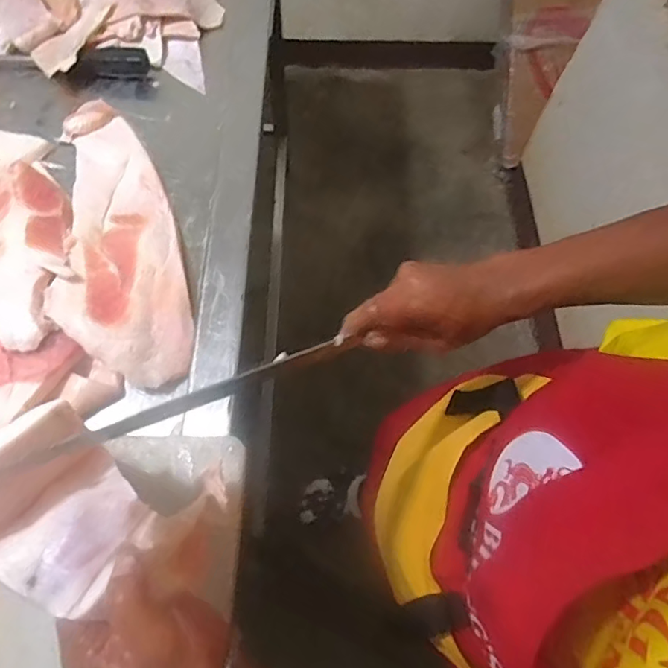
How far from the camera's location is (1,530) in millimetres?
308

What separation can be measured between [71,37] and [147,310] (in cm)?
43.3

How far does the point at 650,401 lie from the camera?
29.0cm

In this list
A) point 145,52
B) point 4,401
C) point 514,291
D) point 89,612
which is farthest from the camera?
point 145,52

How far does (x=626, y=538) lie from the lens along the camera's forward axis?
10.06 inches

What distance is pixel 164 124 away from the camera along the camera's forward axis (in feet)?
2.292

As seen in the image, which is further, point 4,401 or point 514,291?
point 4,401

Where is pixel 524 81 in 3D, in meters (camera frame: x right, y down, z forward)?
(0.549, -0.728, 1.517)

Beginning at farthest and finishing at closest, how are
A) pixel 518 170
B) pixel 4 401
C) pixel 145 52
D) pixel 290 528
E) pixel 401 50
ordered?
pixel 401 50
pixel 518 170
pixel 290 528
pixel 145 52
pixel 4 401

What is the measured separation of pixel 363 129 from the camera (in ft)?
5.806

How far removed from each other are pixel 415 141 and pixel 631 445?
1.645 metres

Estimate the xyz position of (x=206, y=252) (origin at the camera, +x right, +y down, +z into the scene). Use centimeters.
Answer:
(-15.0, -9.6, 62.4)

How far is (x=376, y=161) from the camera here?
174.9 centimetres

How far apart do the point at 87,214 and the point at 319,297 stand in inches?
34.94

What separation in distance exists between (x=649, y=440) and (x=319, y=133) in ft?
5.342

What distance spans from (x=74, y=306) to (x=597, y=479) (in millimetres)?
483

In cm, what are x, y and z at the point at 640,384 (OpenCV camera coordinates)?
(17.4, 2.8, 30.8)

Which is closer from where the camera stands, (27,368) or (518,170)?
(27,368)

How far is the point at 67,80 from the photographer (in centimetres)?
72.4

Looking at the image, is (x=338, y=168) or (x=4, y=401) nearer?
(x=4, y=401)

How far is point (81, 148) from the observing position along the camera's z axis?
2.200ft

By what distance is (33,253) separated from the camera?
0.553 metres

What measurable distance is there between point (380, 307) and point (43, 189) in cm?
46.3
